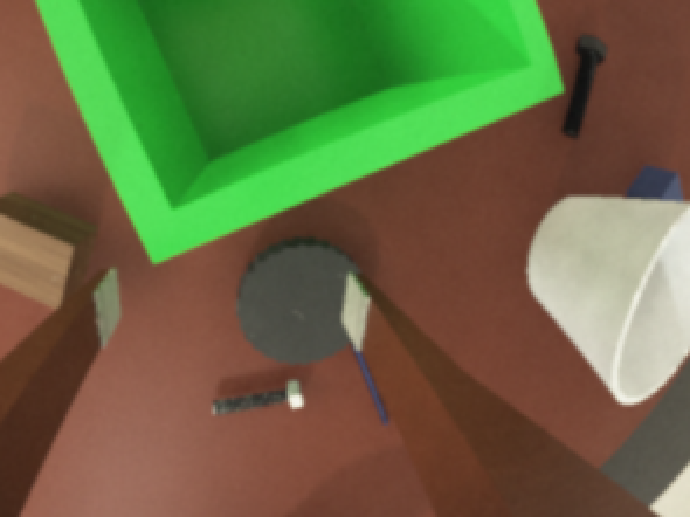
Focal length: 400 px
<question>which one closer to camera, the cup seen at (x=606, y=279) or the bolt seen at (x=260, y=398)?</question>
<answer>the cup</answer>
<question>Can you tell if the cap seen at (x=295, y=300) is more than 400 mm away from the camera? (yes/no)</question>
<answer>no</answer>
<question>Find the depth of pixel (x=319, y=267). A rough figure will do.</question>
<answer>158 mm</answer>
